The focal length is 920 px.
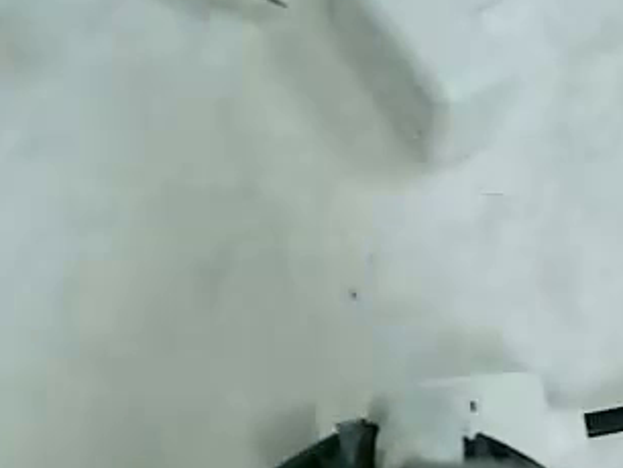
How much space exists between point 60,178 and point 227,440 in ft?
0.287

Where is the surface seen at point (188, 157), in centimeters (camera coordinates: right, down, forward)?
(-3.2, -2.0, 25.4)

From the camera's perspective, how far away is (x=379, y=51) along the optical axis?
24.0 cm

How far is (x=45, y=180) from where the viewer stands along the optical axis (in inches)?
10.17

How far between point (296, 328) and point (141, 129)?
0.241ft

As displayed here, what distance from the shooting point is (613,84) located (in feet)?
0.767

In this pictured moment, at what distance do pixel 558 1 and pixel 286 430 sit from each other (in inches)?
5.23

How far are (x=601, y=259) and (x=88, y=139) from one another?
0.140 m

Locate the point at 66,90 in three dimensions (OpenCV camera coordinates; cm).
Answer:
(-6.7, -3.9, 27.0)

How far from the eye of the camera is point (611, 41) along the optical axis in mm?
238

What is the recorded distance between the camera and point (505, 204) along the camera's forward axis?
0.754 feet

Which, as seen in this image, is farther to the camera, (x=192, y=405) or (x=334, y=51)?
(x=334, y=51)

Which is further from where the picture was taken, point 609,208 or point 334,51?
point 334,51

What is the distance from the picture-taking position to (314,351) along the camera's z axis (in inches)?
8.81

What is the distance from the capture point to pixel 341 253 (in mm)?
234

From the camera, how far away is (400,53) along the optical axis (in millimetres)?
230
